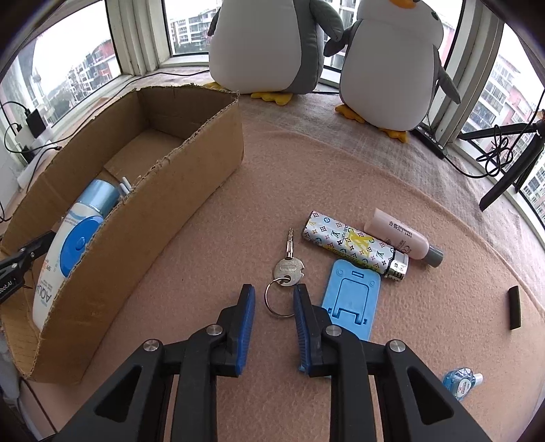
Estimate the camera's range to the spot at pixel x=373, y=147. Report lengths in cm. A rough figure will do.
Its depth is about 21 cm.
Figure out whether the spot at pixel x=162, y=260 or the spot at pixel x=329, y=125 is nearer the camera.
Pretty sure it's the spot at pixel x=162, y=260.
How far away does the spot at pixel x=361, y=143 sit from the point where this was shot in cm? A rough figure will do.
21 cm, roughly.
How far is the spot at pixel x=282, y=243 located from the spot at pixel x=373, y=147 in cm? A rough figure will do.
They're about 16 cm apart.
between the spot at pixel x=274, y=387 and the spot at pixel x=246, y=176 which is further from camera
The spot at pixel x=246, y=176 is the farther one.
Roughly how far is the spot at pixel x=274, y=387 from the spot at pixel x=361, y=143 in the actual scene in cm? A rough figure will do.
Just about 24 cm.
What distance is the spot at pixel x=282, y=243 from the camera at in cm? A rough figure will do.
15 cm, roughly.
